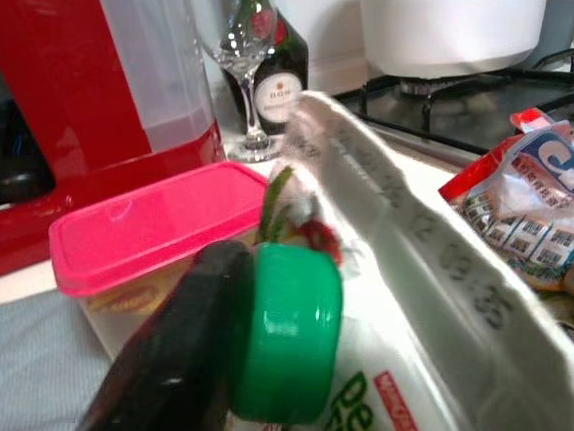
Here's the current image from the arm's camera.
farther item, the point at (356, 99) vs the point at (396, 412)	The point at (356, 99).
farther from camera (the point at (251, 162) vs the point at (446, 255))	The point at (251, 162).
camera distance the point at (7, 231) minus the green cap at (284, 331)	0.206 m.
relative depth the point at (91, 49) wrt the point at (378, 329)	0.188 m.
point-to-point distance the point at (446, 255)–the green cap at (284, 331)	0.031 m.
